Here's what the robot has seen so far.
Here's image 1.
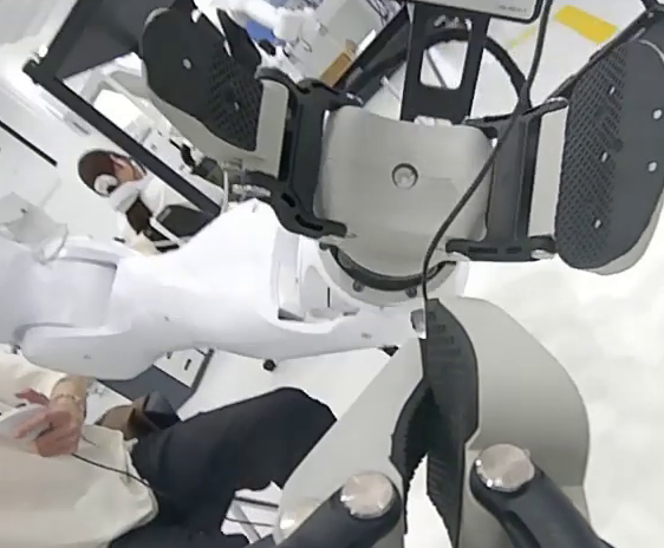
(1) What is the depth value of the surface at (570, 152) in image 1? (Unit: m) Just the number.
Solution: 0.148
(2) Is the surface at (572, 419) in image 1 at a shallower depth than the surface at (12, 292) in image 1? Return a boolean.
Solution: True
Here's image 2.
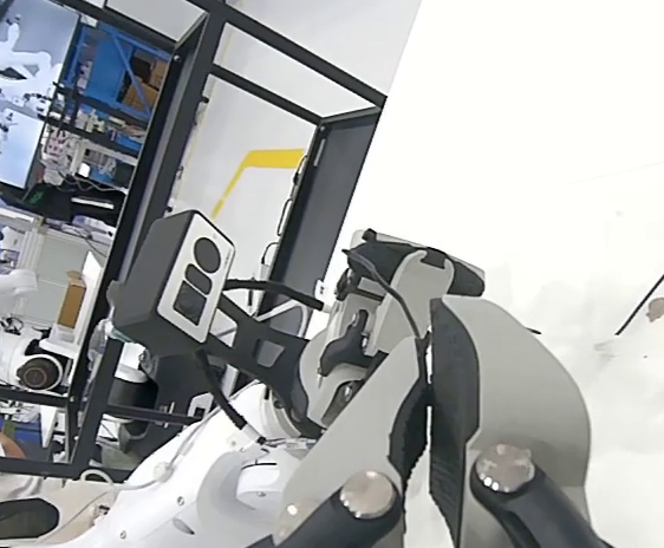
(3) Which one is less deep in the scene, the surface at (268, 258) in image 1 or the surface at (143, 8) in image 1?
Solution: surface at (268, 258) in image 1
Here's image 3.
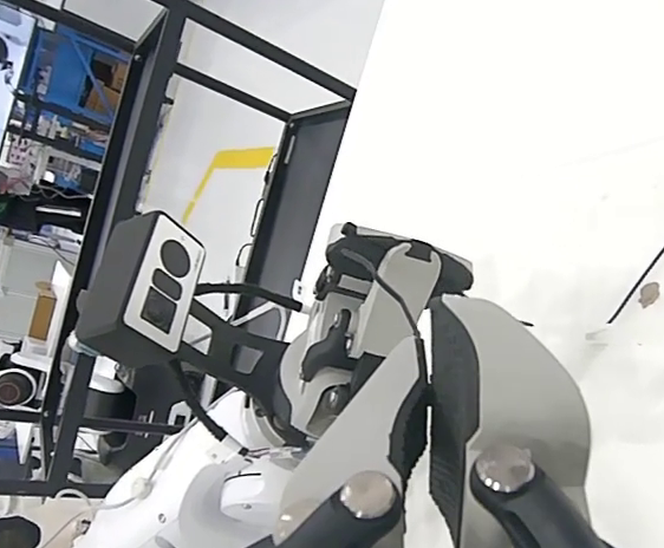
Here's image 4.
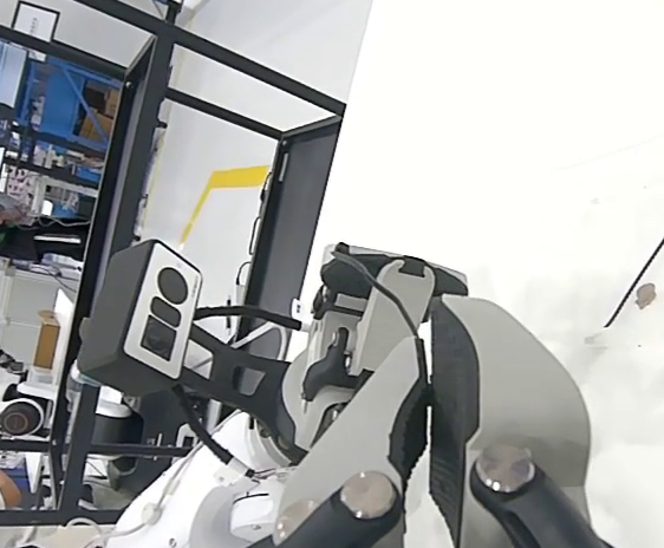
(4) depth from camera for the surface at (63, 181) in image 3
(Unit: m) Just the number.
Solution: 4.002
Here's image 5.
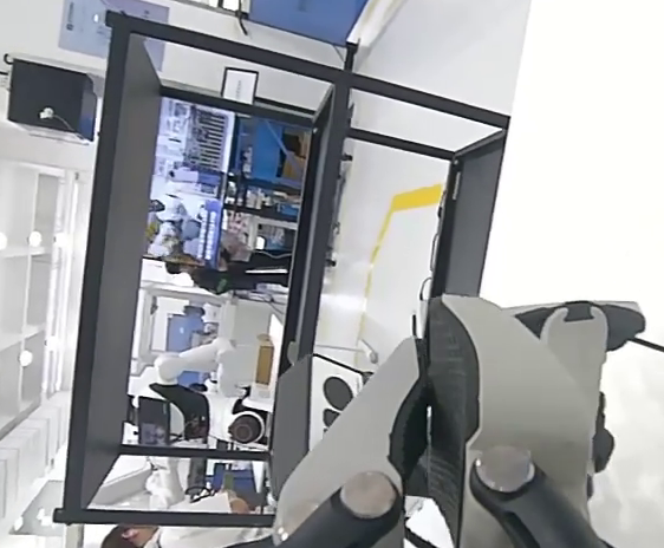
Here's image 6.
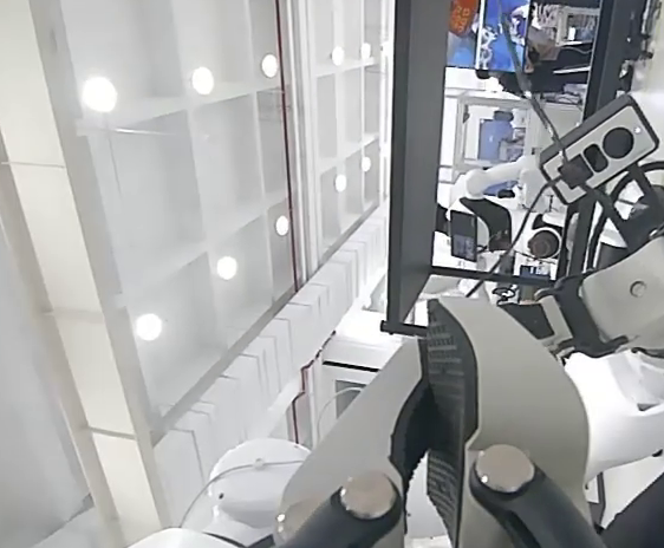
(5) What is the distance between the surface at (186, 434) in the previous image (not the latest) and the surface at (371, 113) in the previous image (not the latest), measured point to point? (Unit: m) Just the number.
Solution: 2.822
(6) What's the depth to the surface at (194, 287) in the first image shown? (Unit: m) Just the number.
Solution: 0.409
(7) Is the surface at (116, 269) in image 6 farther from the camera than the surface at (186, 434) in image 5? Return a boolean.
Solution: True
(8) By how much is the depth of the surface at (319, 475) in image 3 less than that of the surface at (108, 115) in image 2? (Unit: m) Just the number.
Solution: 3.959
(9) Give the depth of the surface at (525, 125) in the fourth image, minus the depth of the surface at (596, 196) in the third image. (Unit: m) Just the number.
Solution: 0.067
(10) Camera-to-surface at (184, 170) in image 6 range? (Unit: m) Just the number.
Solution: 4.037
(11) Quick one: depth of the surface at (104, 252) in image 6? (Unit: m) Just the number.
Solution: 3.192
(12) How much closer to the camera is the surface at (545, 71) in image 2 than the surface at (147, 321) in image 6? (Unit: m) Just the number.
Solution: 3.367
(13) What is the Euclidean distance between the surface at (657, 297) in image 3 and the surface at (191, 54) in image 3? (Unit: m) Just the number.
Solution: 4.333
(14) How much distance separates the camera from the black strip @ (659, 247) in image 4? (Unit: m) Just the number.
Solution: 0.276
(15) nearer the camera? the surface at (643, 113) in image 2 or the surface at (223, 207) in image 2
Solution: surface at (643, 113) in image 2
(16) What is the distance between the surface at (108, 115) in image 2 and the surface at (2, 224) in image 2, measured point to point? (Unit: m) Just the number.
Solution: 0.955
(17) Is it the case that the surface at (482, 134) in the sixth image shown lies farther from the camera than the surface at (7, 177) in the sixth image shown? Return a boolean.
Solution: True
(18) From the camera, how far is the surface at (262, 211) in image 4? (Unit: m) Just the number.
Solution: 1.403
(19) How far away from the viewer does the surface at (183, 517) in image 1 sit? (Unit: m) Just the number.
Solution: 0.981
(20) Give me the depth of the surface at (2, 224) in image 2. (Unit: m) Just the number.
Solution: 4.019
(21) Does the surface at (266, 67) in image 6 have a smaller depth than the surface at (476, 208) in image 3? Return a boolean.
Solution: False
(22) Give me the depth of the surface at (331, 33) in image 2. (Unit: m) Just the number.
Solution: 2.684
